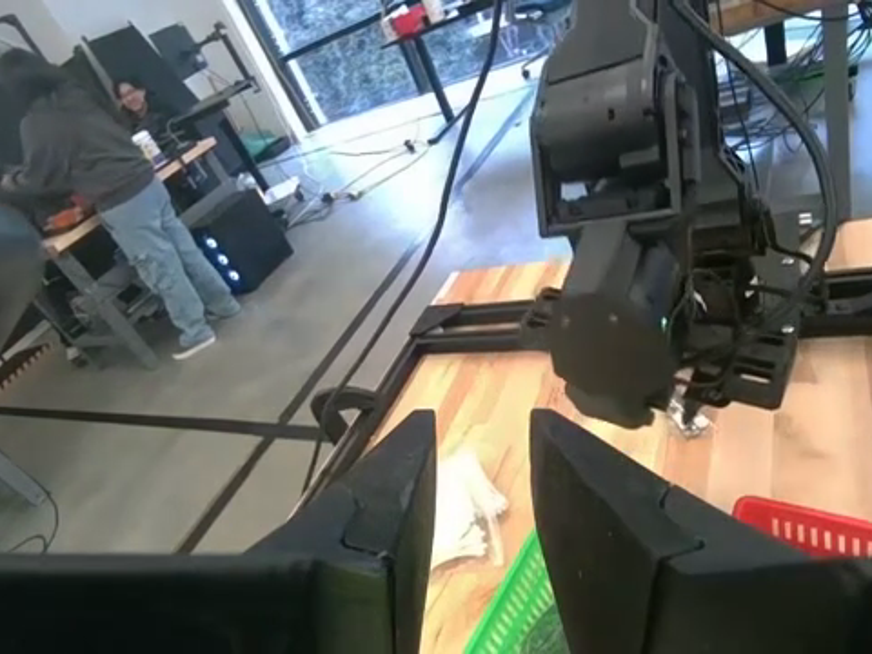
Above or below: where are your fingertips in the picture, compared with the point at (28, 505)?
In the picture, the fingertips are above the point at (28, 505).
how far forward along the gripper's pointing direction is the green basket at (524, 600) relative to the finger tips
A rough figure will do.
About 22 cm.
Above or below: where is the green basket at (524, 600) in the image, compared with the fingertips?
The green basket at (524, 600) appears below the fingertips in the image.
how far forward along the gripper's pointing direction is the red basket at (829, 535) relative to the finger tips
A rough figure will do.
About 19 cm.
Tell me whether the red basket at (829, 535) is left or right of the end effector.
It's right for the red basket at (829, 535).
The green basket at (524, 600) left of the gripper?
no
